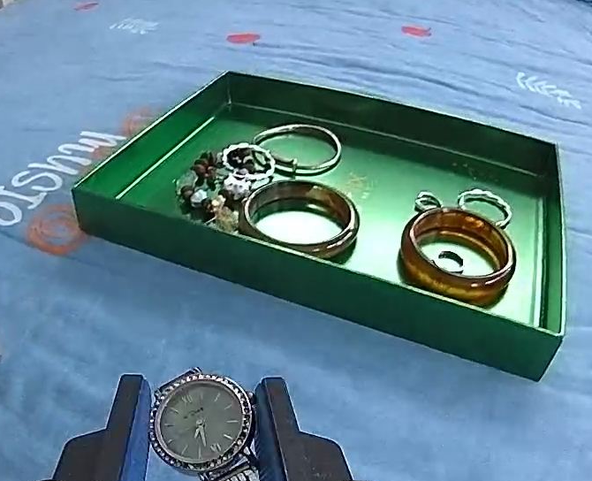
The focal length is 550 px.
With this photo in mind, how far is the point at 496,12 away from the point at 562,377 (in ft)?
2.644

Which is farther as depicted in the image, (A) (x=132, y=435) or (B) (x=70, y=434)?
(B) (x=70, y=434)

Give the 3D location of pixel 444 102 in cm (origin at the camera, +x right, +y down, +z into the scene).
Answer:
(15.7, -14.1, 53.8)

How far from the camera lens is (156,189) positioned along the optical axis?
380mm

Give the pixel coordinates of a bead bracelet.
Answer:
(210, 185)

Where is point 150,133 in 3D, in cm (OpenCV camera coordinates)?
(-10.7, -8.1, 39.1)

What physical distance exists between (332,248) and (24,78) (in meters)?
0.478

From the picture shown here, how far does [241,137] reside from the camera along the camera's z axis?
1.463ft

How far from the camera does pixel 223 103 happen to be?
0.486 metres

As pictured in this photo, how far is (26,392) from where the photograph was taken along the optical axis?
0.245 meters

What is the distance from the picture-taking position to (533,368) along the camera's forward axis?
10.21 inches

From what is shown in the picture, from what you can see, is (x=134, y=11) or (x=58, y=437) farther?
(x=134, y=11)

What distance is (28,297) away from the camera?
296 mm

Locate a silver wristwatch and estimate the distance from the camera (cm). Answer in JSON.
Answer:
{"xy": [201, 427], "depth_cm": 10.9}

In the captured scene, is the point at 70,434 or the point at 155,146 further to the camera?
the point at 155,146

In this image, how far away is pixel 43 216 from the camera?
35.5 cm

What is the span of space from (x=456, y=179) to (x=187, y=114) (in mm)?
222

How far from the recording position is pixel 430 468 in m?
0.224

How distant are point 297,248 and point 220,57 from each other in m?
0.369
